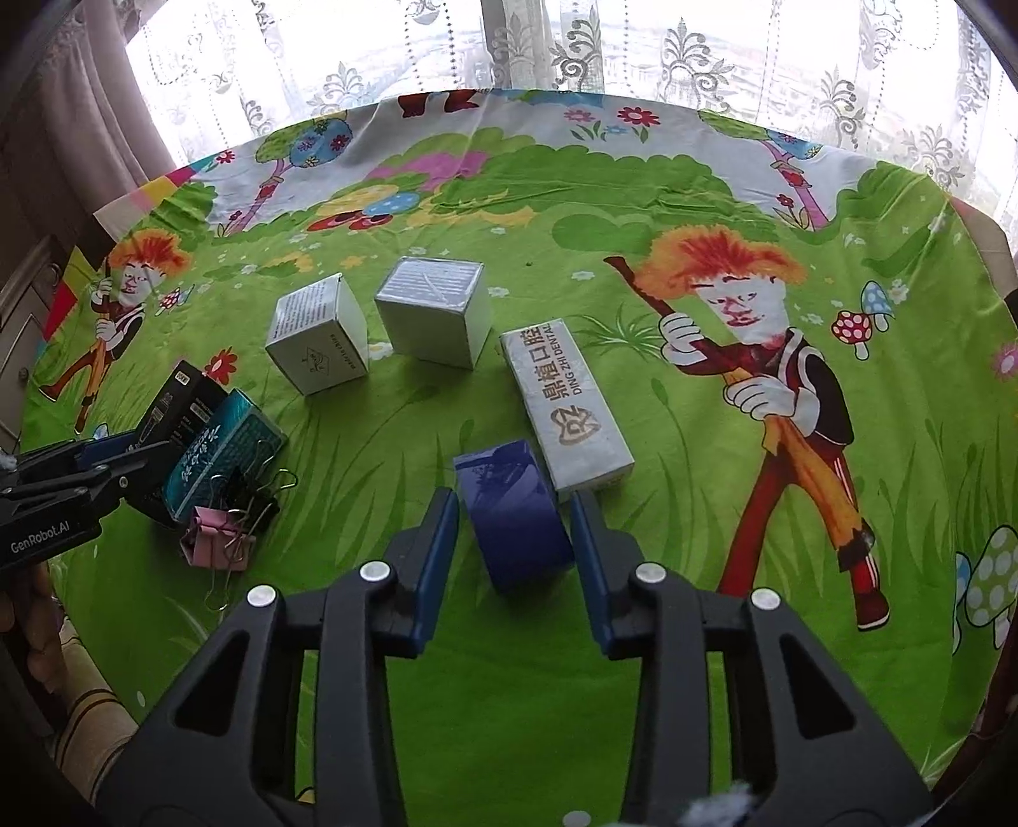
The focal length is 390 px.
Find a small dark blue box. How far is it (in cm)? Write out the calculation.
Position in the image: (507, 495)
Edges: (474, 526), (553, 498)
Size in pixels = √((553 − 474)² + (526 − 498)²) = 84 px
Real size ≈ 2.6 cm
Distance from the camera = focal length × real size / size in pixels = 390 × 2.6 / 84 = 12.1 cm
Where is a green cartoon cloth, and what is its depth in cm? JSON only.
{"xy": [786, 317], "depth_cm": 19.2}
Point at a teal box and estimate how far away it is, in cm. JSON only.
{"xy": [238, 437], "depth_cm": 14.2}
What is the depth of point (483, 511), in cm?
11.9
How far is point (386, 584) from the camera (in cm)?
7.2
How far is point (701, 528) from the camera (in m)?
0.133
